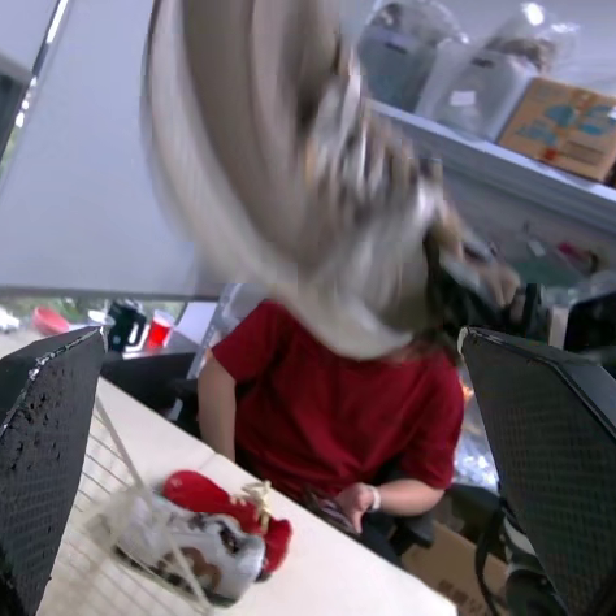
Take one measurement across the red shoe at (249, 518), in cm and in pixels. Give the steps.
Physical size: about 13.0 cm
Endpoints: (195, 472), (286, 549)
Apparent size = sqrt((286 - 195)^2 + (549 - 472)^2) = 119 px
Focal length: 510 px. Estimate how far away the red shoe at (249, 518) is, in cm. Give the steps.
Distance = focal length * physical size / apparent size = 510 * 13.0 / 119 = 55.7 cm
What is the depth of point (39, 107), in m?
0.910
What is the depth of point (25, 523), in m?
0.068
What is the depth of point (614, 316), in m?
0.274
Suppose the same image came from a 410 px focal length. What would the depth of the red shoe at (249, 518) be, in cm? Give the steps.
Distance = focal length * physical size / apparent size = 410 * 13.0 / 119 = 44.8 cm
